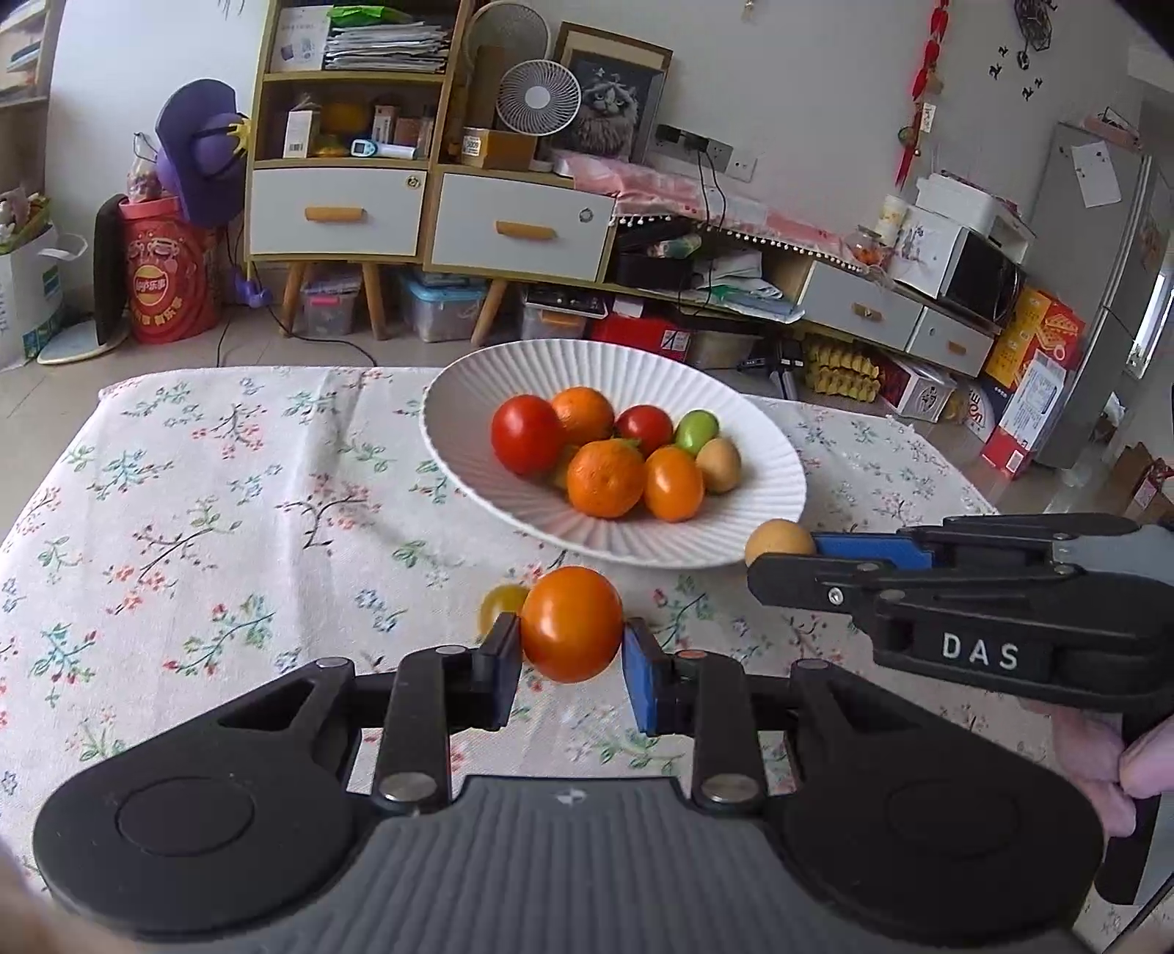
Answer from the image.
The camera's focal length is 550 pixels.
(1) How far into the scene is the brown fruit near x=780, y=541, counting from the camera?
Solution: roughly 18.0 cm
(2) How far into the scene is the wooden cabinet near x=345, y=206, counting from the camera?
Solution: roughly 88.1 cm
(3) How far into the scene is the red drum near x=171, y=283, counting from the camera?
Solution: roughly 88.3 cm
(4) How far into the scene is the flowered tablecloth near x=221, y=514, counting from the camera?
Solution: roughly 23.0 cm
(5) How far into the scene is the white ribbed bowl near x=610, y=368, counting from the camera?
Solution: roughly 35.7 cm
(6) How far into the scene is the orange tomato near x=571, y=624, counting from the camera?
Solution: roughly 14.0 cm
